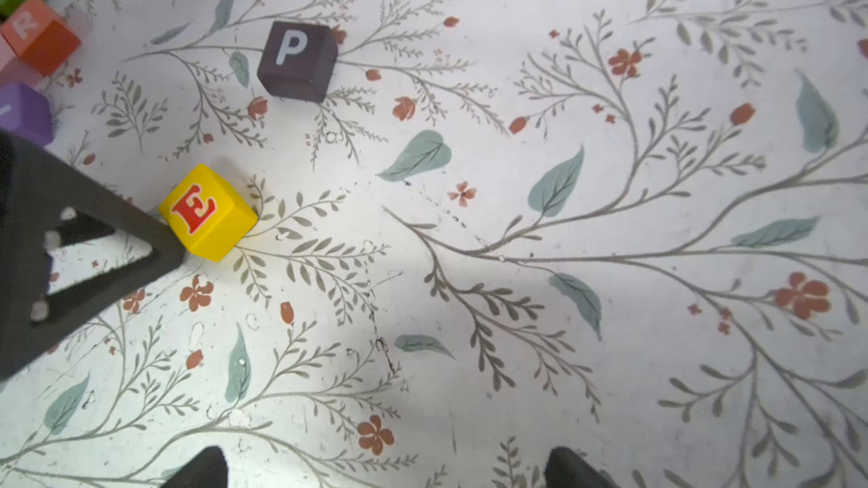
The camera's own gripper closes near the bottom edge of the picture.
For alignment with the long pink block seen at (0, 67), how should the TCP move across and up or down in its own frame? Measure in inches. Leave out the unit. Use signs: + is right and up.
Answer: (-8.9, 4.1)
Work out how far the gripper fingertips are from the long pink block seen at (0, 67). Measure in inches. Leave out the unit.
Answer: 11.7
